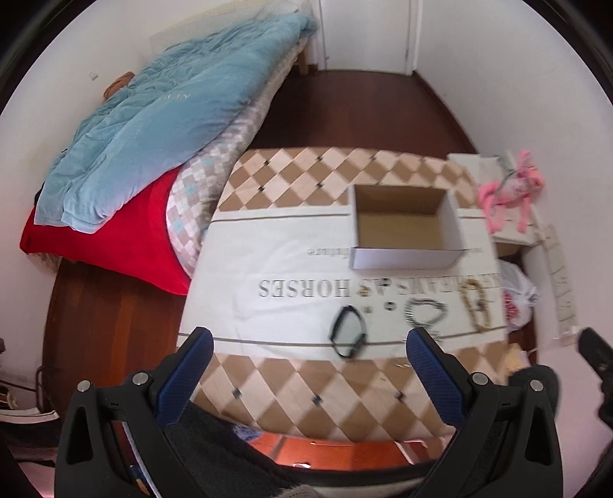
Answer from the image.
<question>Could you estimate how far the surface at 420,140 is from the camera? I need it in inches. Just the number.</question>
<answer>46.2</answer>
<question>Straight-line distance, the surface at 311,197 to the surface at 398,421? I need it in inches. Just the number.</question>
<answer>16.4</answer>
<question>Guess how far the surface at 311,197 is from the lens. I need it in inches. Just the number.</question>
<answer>17.5</answer>
